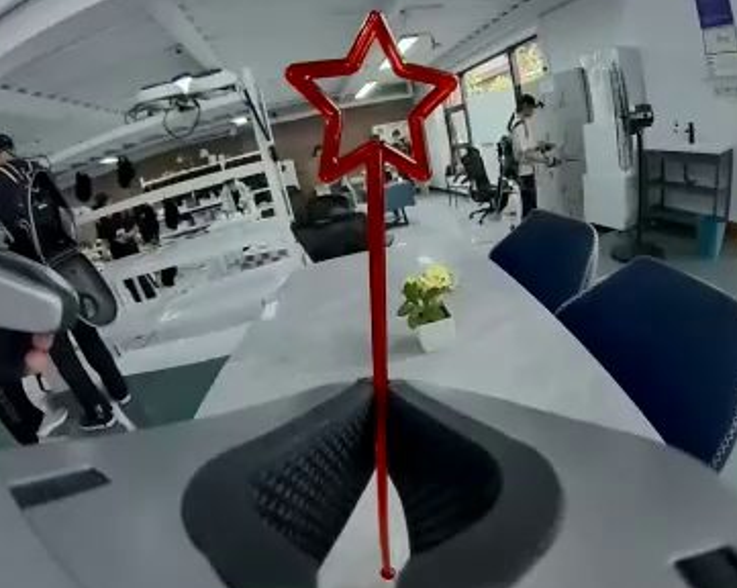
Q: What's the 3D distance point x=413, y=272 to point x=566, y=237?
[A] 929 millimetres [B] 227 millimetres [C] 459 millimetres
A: [C] 459 millimetres
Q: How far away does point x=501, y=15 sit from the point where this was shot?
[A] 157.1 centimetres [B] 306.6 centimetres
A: [B] 306.6 centimetres
